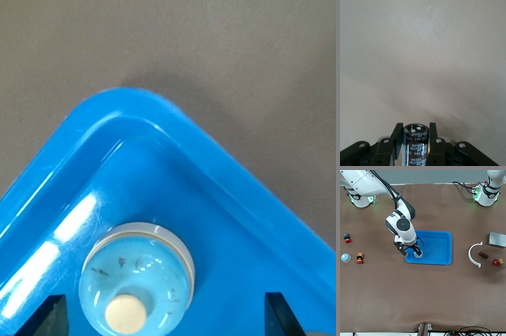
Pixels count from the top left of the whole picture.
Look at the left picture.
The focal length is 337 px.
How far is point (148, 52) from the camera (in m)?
0.18
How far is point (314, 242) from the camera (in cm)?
16.4
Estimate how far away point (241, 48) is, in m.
0.18
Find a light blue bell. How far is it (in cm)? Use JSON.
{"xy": [136, 291], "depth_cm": 16.2}
